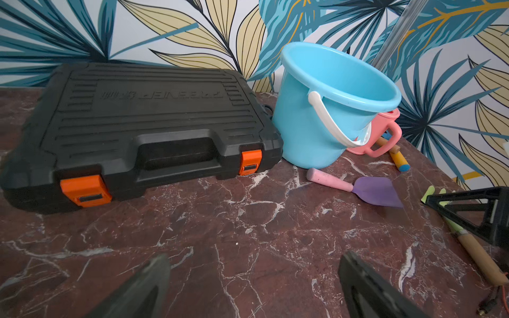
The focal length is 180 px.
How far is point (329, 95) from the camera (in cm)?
24.6
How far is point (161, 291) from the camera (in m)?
0.087
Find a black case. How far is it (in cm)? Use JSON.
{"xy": [145, 126], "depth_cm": 27.2}
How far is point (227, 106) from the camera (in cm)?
35.2
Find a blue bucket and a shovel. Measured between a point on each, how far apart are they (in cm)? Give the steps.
Blue bucket: pixel (334, 92), depth ≈ 24.4 cm
Shovel: pixel (373, 189), depth ≈ 39.4 cm
Gap in the image plane ≈ 21.5 cm
Depth gap = 39.4 - 24.4 = 15.0 cm
Total distance = sqrt(gap in the image plane^2 + depth gap^2) = sqrt(21.5^2 + 15.0^2) = 26.2 cm
